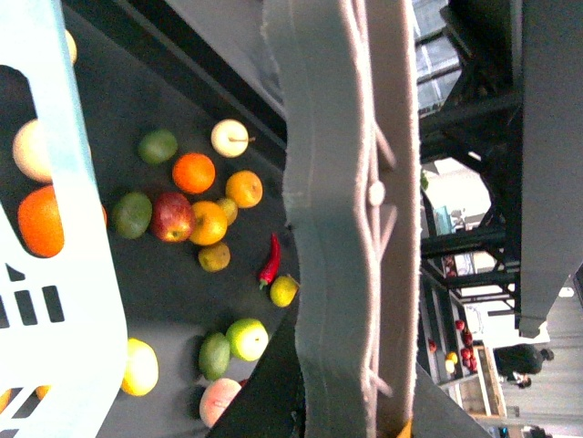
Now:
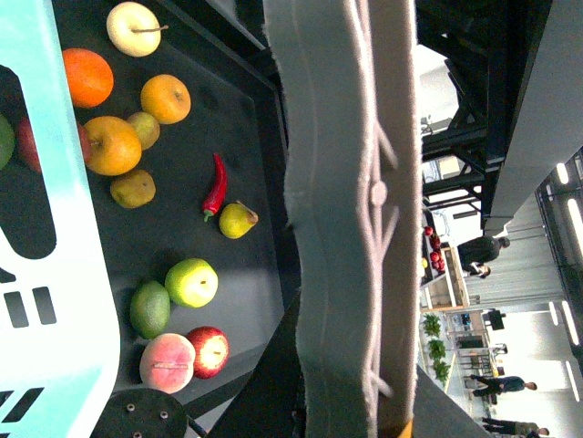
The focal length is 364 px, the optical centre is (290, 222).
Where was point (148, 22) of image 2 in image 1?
[241, 134]
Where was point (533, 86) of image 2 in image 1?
[527, 212]
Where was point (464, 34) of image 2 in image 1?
[485, 156]
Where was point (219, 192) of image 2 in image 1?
[273, 265]
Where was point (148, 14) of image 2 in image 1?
[242, 129]
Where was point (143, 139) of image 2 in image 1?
[227, 218]
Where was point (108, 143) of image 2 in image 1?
[206, 221]
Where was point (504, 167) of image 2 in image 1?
[522, 269]
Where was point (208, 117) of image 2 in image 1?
[272, 205]
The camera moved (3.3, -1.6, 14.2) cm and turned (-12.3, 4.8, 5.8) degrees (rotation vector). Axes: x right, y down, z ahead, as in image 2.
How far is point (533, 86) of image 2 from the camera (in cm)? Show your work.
In image 1: (527, 212)
Lens distortion: small
Without the rotation = (527, 212) rotated by (12.3, -4.8, -5.8) degrees = (487, 112)
Parallax in x = 487 − 533 = -46 px
Pixels from centre = 487 − 290 = 197 px
Depth = (focal length × move right − pixels from centre × move ahead) ÷ parallax = (364 × 3.3 − 197 × 14.2) ÷ (-46) = (1201.2 − 2797.4) ÷ (-46) = -1596.2 ÷ (-46) = 34.7 cm
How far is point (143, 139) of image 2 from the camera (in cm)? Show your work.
In image 1: (227, 218)
Lens distortion: small
Without the rotation = (227, 218) rotated by (12.3, -4.8, -5.8) degrees = (189, 146)
Parallax in x = 189 − 143 = 46 px
Pixels from centre = 189 − 290 = -101 px
Depth = (focal length × move right − pixels from centre × move ahead) ÷ parallax = (364 × 3.3 − (-101) × 14.2) ÷ 46 = (1201.2 − (-1434.2)) ÷ 46 = 2635.4 ÷ 46 = 57.3 cm
